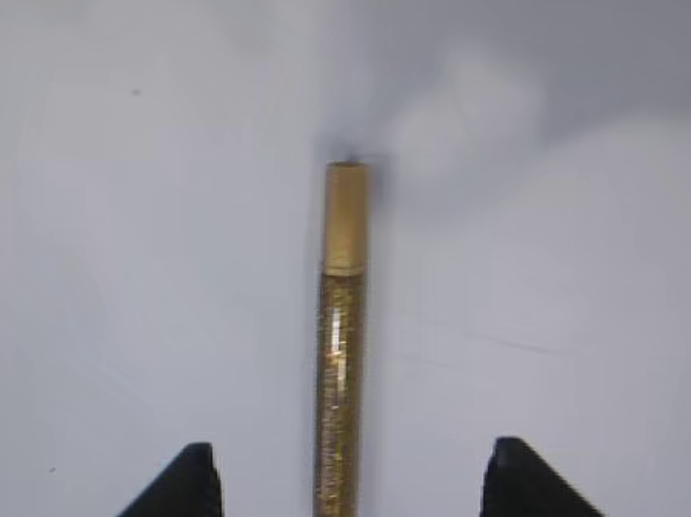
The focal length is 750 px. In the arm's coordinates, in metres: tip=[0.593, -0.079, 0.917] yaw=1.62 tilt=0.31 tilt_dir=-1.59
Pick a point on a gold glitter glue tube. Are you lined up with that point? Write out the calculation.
Gold glitter glue tube: pixel (345, 223)
Where the gripper would land: (460, 239)
Gap right in the picture ≈ -0.032 m
Gap up in the picture ≈ 0.006 m
Picture right, in the arm's axes = (cos(yaw), sin(yaw)) = (cos(1.62), sin(1.62)) = (-0.049, 0.999)
Picture up, in the arm's axes = (-sin(yaw), cos(yaw)) = (-0.999, -0.049)
Move = gap right * picture right + gap up * picture up = -0.032 * (-0.049, 0.999) + 0.006 * (-0.999, -0.049) = (-0.004, -0.032) m
New position = tip + move = (0.593, -0.079) + (-0.004, -0.032) = (0.589, -0.111) m
Length of the move = sqrt((-0.004)^2 + (-0.032)^2) = 0.032 m
Lined up (within 0.02 m)? 0.032 >= 0.02, so no
